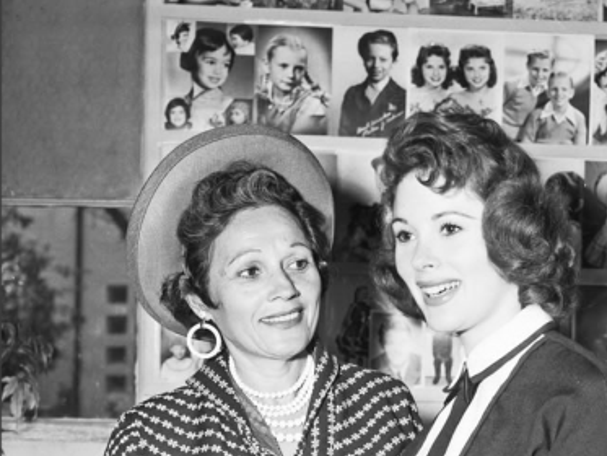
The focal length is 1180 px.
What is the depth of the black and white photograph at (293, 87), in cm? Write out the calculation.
Edges: (293, 27), (293, 134)
True size ≈ 27.9 cm
Size in the image = 134 - 27 = 107 px
Distance = focal length * true size / size in the image = 1180 * 27.9 / 107 = 307.7 cm
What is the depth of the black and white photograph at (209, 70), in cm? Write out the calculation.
Edges: (201, 23), (201, 131)
True size ≈ 28.1 cm
Size in the image = 131 - 23 = 108 px
Distance = focal length * true size / size in the image = 1180 * 28.1 / 108 = 307.0 cm
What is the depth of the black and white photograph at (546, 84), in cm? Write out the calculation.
Edges: (546, 36), (546, 145)
True size ≈ 28.8 cm
Size in the image = 145 - 36 = 109 px
Distance = focal length * true size / size in the image = 1180 * 28.8 / 109 = 311.8 cm
